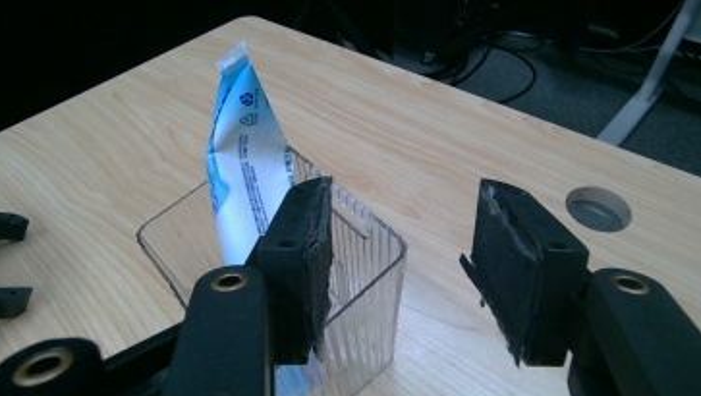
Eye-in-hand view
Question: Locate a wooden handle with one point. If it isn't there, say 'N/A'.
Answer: N/A

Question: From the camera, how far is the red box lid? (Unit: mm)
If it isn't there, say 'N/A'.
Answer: N/A

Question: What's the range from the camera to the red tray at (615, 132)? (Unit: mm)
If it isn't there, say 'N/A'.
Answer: N/A

